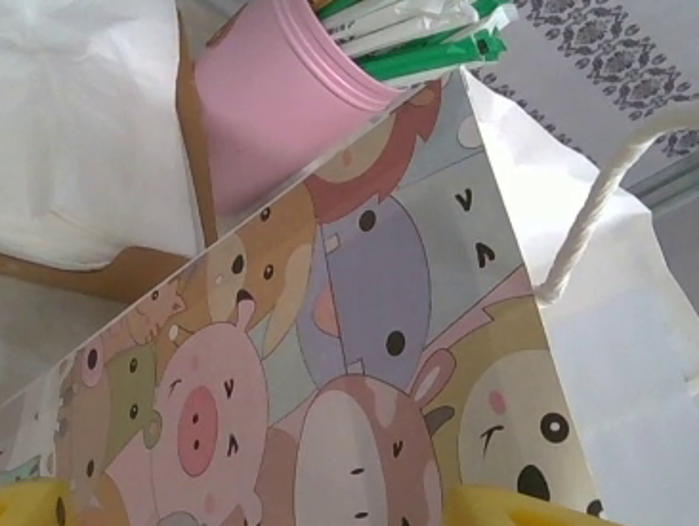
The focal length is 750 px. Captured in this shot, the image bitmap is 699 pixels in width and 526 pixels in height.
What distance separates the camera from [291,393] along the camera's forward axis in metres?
0.198

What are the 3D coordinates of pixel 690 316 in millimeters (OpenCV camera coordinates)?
(106, 17, 250)

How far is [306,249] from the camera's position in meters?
0.212

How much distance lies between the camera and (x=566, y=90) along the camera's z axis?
85.4 cm

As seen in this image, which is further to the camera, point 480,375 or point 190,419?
point 190,419

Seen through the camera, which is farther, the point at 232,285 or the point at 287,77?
the point at 287,77

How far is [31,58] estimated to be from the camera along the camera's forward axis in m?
0.386

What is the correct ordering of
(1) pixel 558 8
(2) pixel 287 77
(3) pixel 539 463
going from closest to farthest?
(3) pixel 539 463
(2) pixel 287 77
(1) pixel 558 8

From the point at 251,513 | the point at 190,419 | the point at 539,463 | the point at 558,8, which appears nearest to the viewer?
the point at 539,463

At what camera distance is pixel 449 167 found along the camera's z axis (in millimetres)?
183

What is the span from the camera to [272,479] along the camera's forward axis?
0.634ft

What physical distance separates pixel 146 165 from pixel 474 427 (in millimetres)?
309

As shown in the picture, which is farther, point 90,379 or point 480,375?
point 90,379

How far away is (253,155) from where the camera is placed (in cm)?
48.4

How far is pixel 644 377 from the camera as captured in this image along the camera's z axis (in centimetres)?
25.3

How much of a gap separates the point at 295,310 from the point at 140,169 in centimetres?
23.8

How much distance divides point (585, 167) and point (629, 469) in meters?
0.096

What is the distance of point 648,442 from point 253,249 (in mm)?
137

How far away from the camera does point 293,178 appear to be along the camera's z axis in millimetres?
515

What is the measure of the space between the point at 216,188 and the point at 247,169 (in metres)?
0.028

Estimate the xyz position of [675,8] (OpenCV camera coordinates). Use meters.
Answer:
(0.321, -0.253, 0.781)

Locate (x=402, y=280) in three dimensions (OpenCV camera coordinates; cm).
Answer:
(1.2, 0.4, 18.3)

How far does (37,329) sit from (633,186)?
0.826 metres
